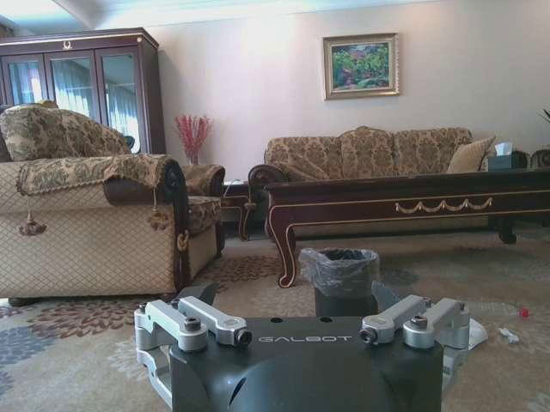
- What's the distance to the point at [396, 149] from the camera position?
(A) 4.87 meters
(B) 3.32 meters
- (B) 3.32 meters
- what depth is the point at [206, 172] at
(A) 2.23 meters
(B) 1.42 meters
- (A) 2.23 meters
- What is the distance between the camera and the point at [400, 188]?
(A) 1.57 meters
(B) 0.97 meters
- (A) 1.57 meters
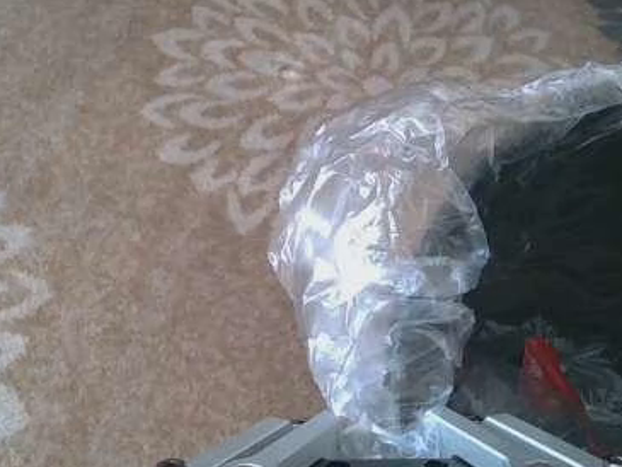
- What's the distance to the point at [218, 70] from the camera position?
(A) 0.66 meters
(B) 0.35 meters
- (A) 0.66 meters
- what depth is the point at [428, 237] at
(A) 0.30 meters
(B) 0.16 meters
- (B) 0.16 meters
- What is the distance between the camera and the point at [63, 98]?
(A) 1.52 meters
(B) 0.40 meters
(C) 0.62 meters
(D) 0.97 meters
- (C) 0.62 meters
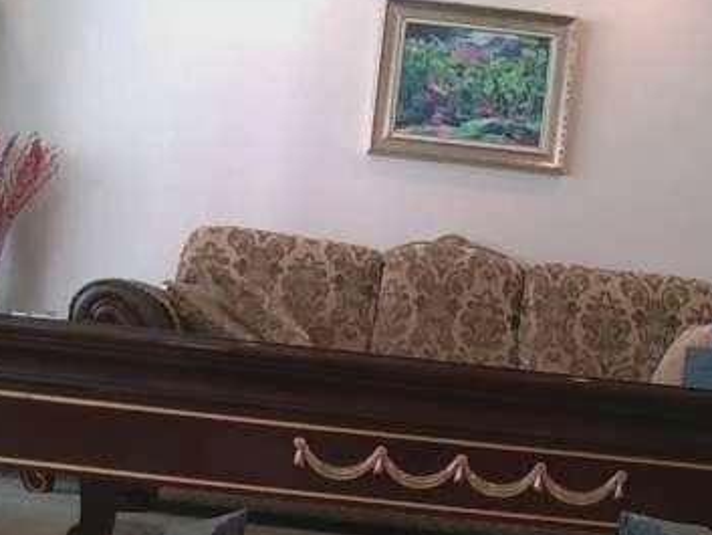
- What's the distance to the point at [541, 25] from the camera position?
(A) 1.61 meters
(B) 3.25 meters
- (B) 3.25 meters
- what depth is the point at [658, 124] at
(A) 17.60 meters
(B) 5.64 meters
(C) 3.19 meters
(D) 9.96 meters
- (C) 3.19 meters
- What is the distance between the camera and the point at [206, 164]?
(A) 6.96 meters
(B) 3.27 meters
(C) 4.77 meters
(D) 2.25 meters
- (B) 3.27 meters
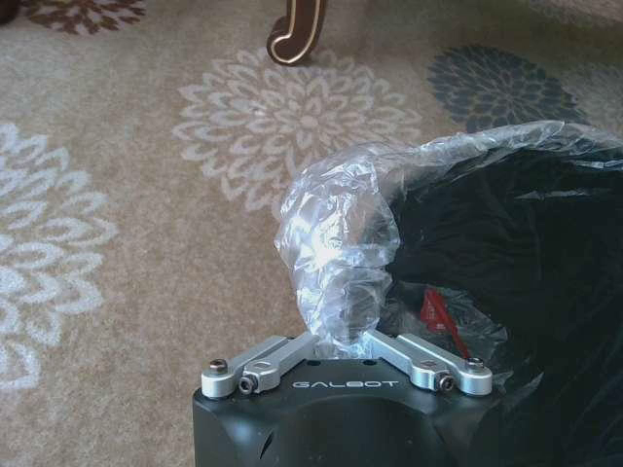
- What's the distance to the point at [326, 211] from the camera position?
(A) 0.16 meters
(B) 0.08 meters
- (A) 0.16 meters
- what depth is the point at [56, 409] at
(A) 0.39 meters
(B) 2.81 meters
(C) 1.46 meters
(D) 0.76 meters
- (A) 0.39 meters
- What is the distance between the camera and the point at [204, 187]?
(A) 0.57 meters
(B) 0.30 meters
- (A) 0.57 meters
